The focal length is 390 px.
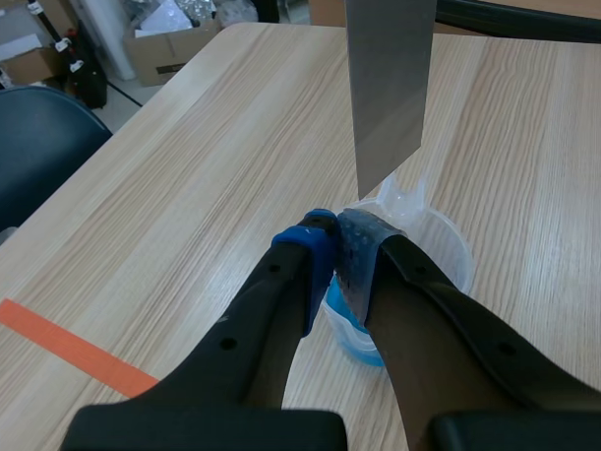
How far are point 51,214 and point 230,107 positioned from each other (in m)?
0.238

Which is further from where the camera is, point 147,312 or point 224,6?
point 224,6

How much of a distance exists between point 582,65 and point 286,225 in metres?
0.392

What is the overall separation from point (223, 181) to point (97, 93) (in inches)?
67.75

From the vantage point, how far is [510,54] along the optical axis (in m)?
0.472

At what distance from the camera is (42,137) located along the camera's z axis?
1.560 feet

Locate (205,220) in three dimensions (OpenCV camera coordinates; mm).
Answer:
(-93, -5, 378)

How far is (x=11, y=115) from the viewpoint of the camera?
1.491 ft

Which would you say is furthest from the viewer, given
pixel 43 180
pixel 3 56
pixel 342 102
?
pixel 3 56

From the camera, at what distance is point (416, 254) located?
0.101 m

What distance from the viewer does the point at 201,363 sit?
0.065 meters

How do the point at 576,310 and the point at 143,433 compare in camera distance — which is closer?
the point at 143,433

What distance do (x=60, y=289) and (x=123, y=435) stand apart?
1.197 feet

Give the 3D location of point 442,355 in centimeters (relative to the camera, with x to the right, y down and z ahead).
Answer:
(2.9, 2.7, 7.9)

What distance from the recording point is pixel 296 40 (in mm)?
569

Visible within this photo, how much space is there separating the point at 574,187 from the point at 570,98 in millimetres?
131

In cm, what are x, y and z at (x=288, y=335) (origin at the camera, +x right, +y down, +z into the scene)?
(-0.3, 2.6, 9.2)

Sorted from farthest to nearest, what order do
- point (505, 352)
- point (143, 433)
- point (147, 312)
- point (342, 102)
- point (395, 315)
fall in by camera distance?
point (342, 102)
point (147, 312)
point (395, 315)
point (505, 352)
point (143, 433)

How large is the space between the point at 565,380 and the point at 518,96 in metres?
0.446

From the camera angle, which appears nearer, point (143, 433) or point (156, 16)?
point (143, 433)

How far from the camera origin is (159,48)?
175.7 cm

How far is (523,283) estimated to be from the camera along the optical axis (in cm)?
29.2

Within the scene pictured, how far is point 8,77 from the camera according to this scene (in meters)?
1.574
